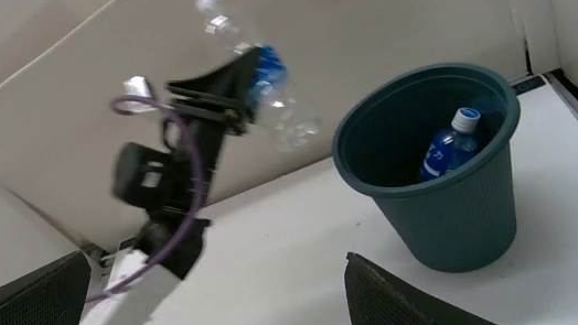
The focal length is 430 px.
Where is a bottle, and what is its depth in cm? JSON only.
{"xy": [274, 87], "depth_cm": 51.8}
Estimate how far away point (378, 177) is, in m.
0.67
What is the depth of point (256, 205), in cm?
103.6
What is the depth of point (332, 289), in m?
0.77
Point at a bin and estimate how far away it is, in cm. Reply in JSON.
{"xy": [456, 219], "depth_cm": 54.6}
